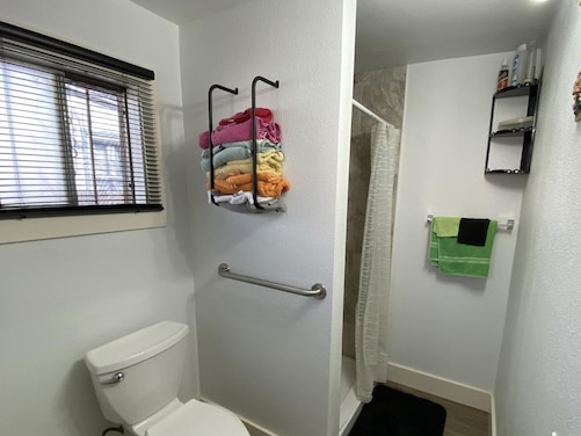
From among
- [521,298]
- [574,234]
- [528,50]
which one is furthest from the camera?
[528,50]

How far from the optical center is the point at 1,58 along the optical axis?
3.90ft

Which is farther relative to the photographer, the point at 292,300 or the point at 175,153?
the point at 175,153

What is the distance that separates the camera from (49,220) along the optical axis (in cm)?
128

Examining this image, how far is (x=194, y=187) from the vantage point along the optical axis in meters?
1.74

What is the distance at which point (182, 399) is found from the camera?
1802 mm

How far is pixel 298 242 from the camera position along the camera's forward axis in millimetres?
1376

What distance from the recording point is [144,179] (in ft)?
5.23

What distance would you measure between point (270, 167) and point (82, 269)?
3.10ft

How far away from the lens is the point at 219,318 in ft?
5.69

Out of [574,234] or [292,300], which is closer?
[574,234]

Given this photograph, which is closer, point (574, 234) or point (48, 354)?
point (574, 234)

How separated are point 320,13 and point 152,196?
1.16 meters

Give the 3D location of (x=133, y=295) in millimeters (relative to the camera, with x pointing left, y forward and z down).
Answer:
(782, 1546, 400)

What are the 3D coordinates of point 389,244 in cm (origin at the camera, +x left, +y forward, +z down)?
(-64, 184, 17)

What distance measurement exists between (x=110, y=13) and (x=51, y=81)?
43 centimetres

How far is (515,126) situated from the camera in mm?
1565

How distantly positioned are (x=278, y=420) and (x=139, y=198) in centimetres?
139

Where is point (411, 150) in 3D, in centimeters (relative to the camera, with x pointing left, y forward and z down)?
(-84, 199, -46)

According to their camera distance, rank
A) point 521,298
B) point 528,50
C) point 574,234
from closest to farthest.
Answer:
1. point 574,234
2. point 521,298
3. point 528,50

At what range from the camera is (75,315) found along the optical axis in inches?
53.6

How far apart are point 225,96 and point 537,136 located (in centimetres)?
160

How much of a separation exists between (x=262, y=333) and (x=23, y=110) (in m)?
1.36
